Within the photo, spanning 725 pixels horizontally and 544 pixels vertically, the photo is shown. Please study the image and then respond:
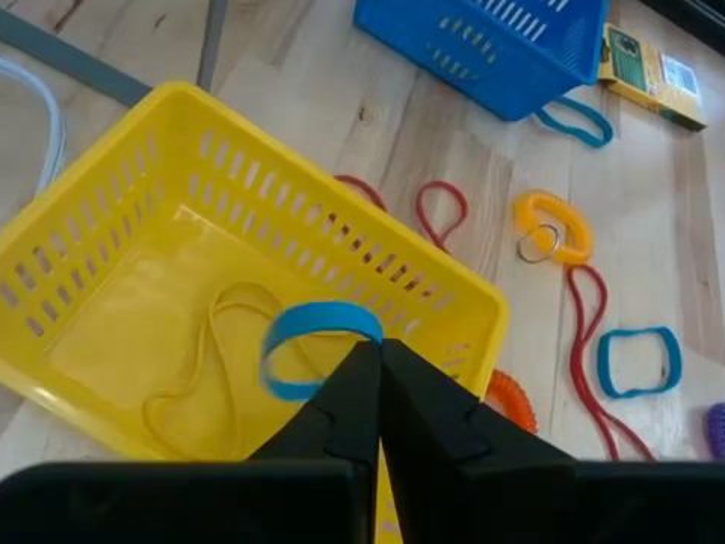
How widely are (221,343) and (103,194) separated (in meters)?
0.07

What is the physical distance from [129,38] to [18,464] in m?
0.20

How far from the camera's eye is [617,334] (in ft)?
0.96

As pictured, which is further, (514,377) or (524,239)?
(524,239)

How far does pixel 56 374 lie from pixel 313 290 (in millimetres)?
106

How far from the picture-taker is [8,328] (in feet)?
0.47

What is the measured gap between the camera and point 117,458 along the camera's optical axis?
16.9cm

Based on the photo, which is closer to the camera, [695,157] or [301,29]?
[301,29]

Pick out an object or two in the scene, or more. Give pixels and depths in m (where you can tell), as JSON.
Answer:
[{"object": "blue rubber band", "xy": [317, 340]}, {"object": "bin", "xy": [198, 302], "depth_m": 0.200}]

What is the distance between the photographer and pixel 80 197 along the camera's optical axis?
0.489 ft

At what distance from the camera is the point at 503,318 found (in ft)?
0.62

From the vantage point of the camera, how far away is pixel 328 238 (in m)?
0.20

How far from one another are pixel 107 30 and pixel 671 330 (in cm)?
36.6

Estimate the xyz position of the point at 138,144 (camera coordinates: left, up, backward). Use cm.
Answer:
(7.8, 4.4, -16.5)

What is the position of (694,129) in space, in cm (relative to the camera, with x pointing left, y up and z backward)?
(-28.2, 12.2, -43.0)

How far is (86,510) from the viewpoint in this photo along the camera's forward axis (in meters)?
0.03

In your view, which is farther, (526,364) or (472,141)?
(472,141)

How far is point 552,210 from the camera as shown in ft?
1.02
